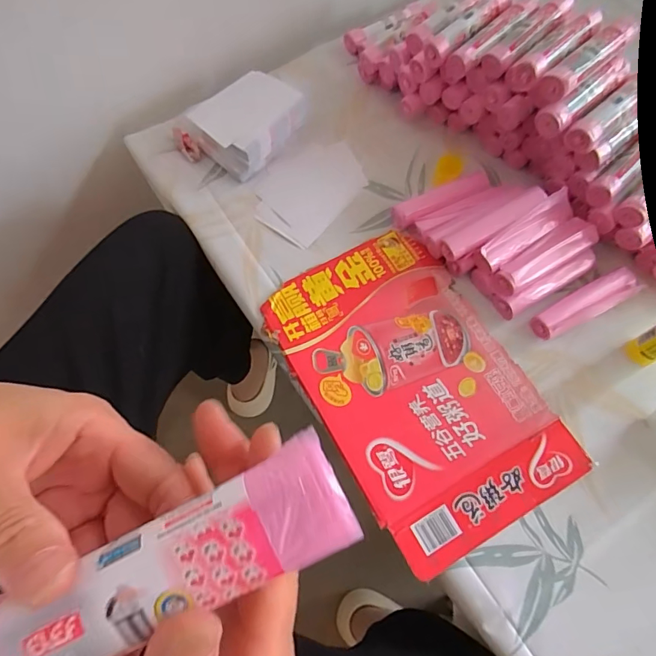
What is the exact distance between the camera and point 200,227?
543 mm

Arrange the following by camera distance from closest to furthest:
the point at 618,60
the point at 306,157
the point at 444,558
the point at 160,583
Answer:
1. the point at 160,583
2. the point at 444,558
3. the point at 618,60
4. the point at 306,157

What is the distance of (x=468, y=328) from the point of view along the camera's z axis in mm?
488

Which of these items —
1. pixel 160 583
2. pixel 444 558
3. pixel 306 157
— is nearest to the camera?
pixel 160 583

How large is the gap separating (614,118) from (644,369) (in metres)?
0.252

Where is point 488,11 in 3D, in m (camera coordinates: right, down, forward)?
(0.172, -0.341, 0.495)

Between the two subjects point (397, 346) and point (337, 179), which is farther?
point (337, 179)

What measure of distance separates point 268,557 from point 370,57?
602mm

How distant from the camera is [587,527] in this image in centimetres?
41.5

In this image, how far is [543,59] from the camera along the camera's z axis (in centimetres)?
44.5

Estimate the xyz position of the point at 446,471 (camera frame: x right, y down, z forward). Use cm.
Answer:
(11.2, 13.6, 43.5)

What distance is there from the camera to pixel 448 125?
0.587 meters

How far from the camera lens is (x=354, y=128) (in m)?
0.598

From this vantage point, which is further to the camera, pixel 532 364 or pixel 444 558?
pixel 532 364

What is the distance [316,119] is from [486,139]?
0.216 meters

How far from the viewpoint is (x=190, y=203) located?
0.553 m

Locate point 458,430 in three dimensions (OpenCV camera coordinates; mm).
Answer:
(127, 100, 451)

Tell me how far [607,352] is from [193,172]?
1.695 feet

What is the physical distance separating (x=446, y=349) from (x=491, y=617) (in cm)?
24.1

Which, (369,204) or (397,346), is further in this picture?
(369,204)

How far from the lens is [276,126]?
53.2cm

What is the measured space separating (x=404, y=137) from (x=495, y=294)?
0.243m

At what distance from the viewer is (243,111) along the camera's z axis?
53.8 cm
